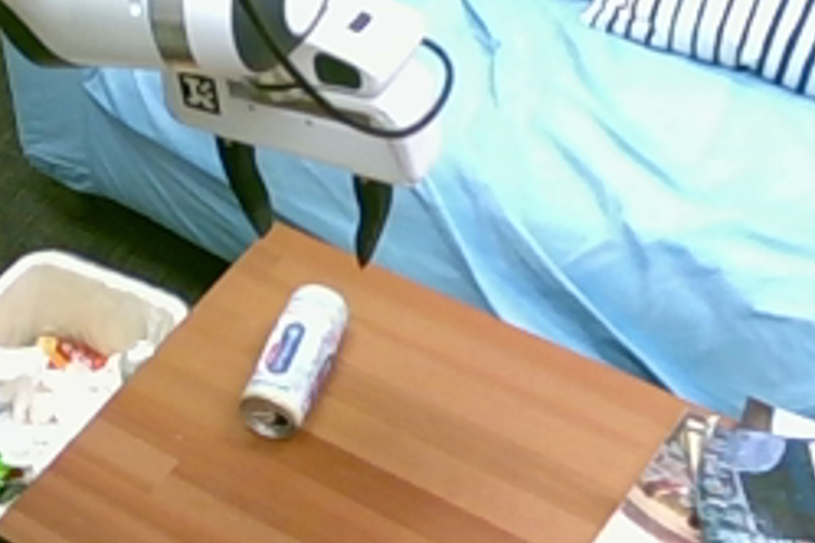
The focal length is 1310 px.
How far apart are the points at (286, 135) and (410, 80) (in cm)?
10.6
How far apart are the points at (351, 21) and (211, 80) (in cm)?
12.8
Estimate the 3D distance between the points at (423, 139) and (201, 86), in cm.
16.4
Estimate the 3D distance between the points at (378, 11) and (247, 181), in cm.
18.6
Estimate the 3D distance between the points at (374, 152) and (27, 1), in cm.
25.3
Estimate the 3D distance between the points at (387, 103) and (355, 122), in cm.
4.1
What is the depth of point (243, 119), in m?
0.893
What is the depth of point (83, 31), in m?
0.717
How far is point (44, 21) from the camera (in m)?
0.717
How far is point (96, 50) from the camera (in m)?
0.727
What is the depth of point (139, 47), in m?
0.714
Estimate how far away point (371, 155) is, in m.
0.847
